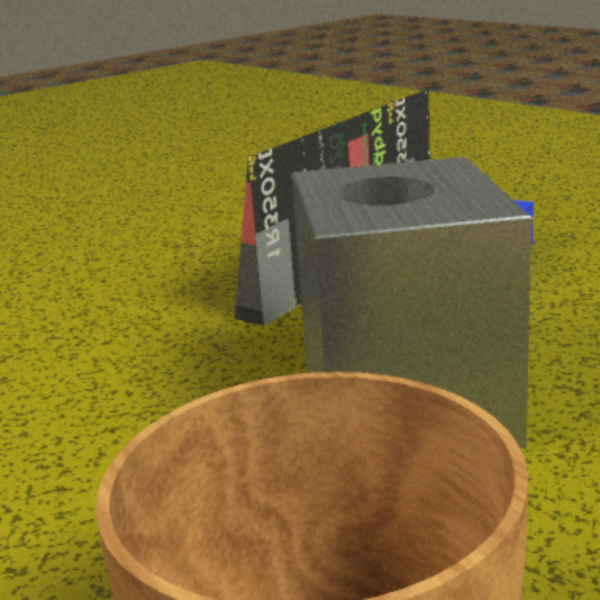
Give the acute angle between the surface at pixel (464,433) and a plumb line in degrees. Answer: 0°
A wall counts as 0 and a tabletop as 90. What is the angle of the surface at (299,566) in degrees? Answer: 9°
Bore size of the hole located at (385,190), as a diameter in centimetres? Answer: 2.8 cm
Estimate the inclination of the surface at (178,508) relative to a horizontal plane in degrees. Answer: 87°
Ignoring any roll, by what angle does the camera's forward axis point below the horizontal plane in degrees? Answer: 23°
